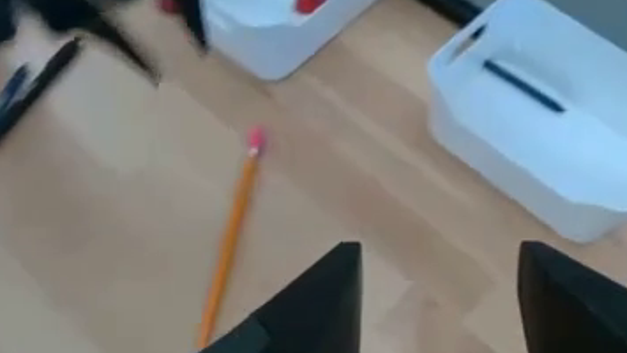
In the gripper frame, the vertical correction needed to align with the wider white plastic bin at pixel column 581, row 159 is 11.3 cm down.
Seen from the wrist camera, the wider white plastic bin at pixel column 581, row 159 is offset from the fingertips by 15.1 cm to the right.
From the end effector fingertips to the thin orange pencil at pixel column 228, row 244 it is 37.6 cm.
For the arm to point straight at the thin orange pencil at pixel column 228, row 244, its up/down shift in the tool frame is 15.7 cm down.
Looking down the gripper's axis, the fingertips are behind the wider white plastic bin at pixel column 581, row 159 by 38.8 cm.
